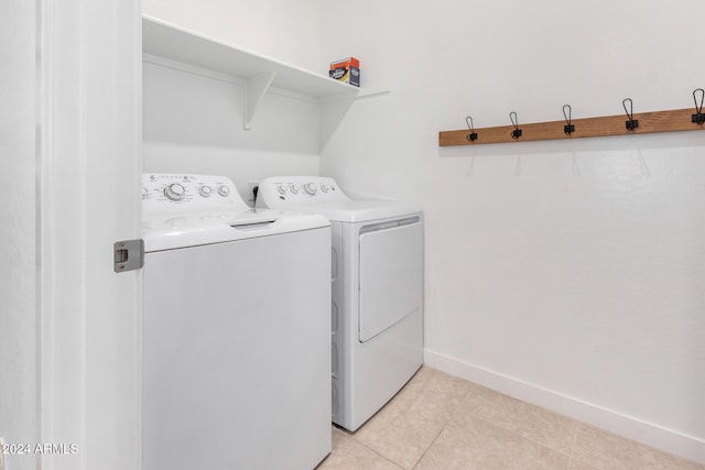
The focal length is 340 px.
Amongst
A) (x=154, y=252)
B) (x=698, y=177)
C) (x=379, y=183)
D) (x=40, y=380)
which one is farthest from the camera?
(x=379, y=183)

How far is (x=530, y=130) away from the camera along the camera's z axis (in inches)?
63.1

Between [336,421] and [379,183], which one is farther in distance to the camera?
[379,183]

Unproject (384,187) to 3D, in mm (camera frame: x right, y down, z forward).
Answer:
(200, -292, 2123)

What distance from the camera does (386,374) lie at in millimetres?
1649

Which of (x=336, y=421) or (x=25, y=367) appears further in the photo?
(x=336, y=421)

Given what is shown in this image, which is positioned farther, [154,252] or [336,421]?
[336,421]

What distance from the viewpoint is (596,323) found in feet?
4.96

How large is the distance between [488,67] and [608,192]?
2.69 ft

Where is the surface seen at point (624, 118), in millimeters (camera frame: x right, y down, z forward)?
(1094, -470, 1388)

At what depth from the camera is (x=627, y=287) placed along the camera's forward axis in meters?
1.44

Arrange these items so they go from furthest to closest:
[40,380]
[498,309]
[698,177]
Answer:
[498,309] > [698,177] > [40,380]

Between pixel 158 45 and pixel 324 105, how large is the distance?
3.73ft

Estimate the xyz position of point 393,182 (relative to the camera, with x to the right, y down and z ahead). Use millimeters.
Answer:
(250, -320, 2084)

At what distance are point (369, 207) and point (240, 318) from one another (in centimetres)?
83

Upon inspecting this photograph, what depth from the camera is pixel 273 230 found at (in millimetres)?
1088

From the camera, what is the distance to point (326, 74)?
94.4 inches

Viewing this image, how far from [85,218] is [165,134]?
1216 mm

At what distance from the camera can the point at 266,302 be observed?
41.7 inches

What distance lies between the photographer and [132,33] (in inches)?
25.3

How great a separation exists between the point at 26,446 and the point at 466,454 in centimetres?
136

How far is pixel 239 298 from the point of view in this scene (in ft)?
3.22

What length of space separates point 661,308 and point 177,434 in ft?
5.76
